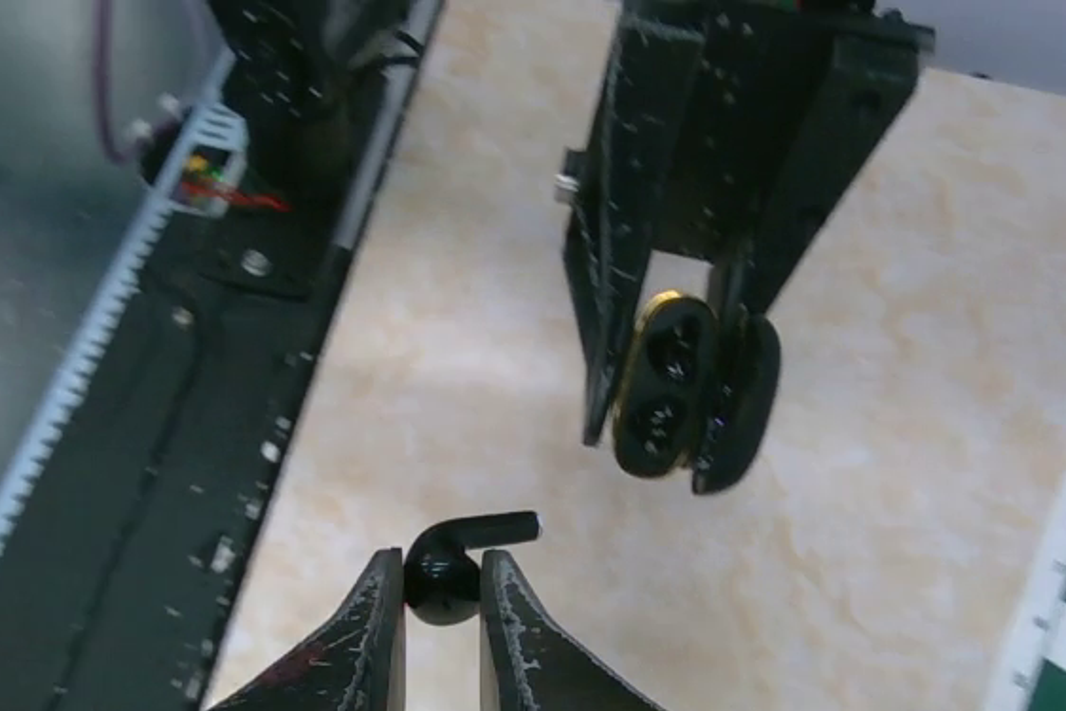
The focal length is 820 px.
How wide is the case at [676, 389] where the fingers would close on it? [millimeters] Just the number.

22

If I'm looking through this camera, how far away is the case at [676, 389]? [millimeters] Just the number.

230

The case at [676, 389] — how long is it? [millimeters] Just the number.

52

